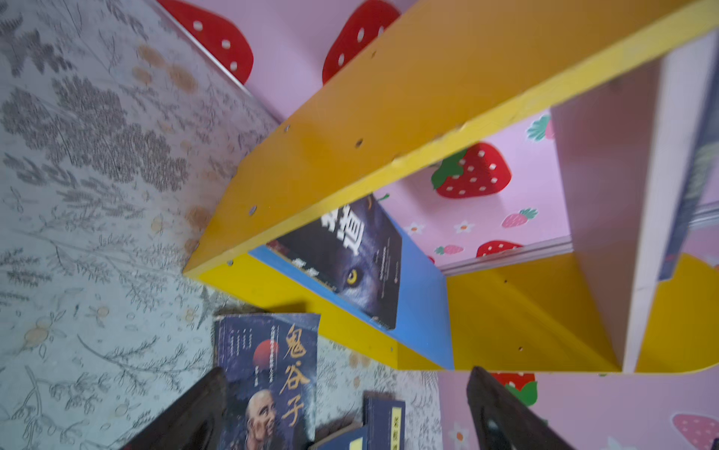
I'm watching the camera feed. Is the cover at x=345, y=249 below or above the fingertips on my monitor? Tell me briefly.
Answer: In the photo, the cover at x=345, y=249 is above the fingertips.
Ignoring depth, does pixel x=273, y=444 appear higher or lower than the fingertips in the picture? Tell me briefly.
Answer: Pixel x=273, y=444 is lower in the picture.
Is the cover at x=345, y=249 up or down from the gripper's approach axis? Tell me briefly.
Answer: You'd move down.
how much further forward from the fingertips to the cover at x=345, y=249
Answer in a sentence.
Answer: Counting only the direction the gripper points, the cover at x=345, y=249 is ahead of the jaw tips by 19.4 cm.
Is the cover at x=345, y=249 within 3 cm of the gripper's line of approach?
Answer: no
